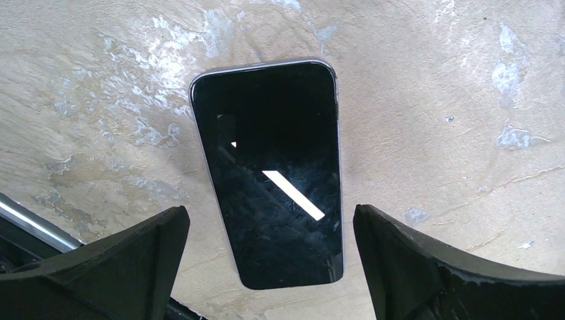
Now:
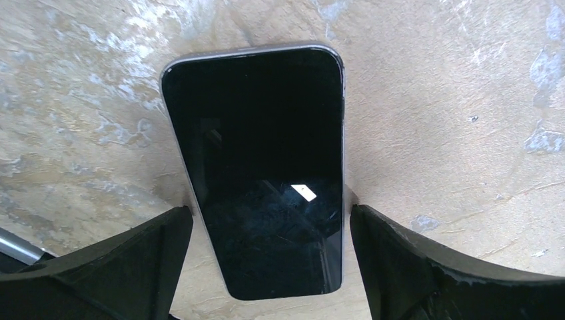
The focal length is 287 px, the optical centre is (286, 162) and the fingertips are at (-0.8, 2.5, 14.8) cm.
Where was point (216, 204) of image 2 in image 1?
[231, 195]
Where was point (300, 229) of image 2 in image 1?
[304, 219]
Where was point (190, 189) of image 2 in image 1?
[210, 183]
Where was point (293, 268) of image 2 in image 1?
[299, 257]
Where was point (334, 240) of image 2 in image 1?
[335, 230]
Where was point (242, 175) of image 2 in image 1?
[254, 169]
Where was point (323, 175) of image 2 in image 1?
[322, 169]
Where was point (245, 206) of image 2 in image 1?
[256, 197]
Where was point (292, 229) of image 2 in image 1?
[297, 219]
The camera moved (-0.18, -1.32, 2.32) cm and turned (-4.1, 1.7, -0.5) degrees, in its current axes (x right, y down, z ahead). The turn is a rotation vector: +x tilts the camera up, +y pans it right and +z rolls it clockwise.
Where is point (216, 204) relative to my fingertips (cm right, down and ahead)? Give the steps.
Match in image 1: (231, 195)
Lens distortion: small
Without the rotation = (231, 195) rotated by (4.1, -1.7, 0.5) degrees = (222, 174)
Parallax in y = 174 - 204 = -30 px
Pixels from centre = 174 - 162 = 12 px
Depth = (focal length * move down - pixels from centre * move ahead) / parallax = (287 * (-1.32) - 12 * 2.32) / (-30) = (-378.84 - 27.84) / (-30) = -406.68 / (-30) = 13.6 cm
Right of the camera = (x - centre x) * depth / focal length = (216 - 286) * 13.6 / 287 = -3.3 cm
Down from the camera = (y - centre y) * depth / focal length = (204 - 162) * 13.6 / 287 = 2.0 cm
From the fingertips = (right, down, depth) - fingertips = (-3.3, 2.0, 13.6) - (-0.8, 2.5, 14.8) = (-2.5, -0.5, -1.2) cm
Would closing now pinch that exact spot? maybe
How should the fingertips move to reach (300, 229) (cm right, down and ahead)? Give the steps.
Match in image 1: (304, 219)
Lens distortion: small
Without the rotation = (304, 219) rotated by (4.1, -1.7, 0.5) degrees = (295, 198)
Parallax in y = 198 - 229 = -31 px
Pixels from centre = 198 - 162 = 36 px
Depth = (focal length * move down - pixels from centre * move ahead) / parallax = (287 * (-1.32) - 36 * 2.32) / (-31) = (-378.84 - 83.52) / (-31) = -462.36 / (-31) = 14.9 cm
Right of the camera = (x - centre x) * depth / focal length = (300 - 286) * 14.9 / 287 = 0.7 cm
Down from the camera = (y - centre y) * depth / focal length = (229 - 162) * 14.9 / 287 = 3.5 cm
From the fingertips = (right, down, depth) - fingertips = (0.7, 3.5, 14.9) - (-0.8, 2.5, 14.8) = (1.5, 1.0, 0.1) cm
Would closing now pinch that exact spot? yes
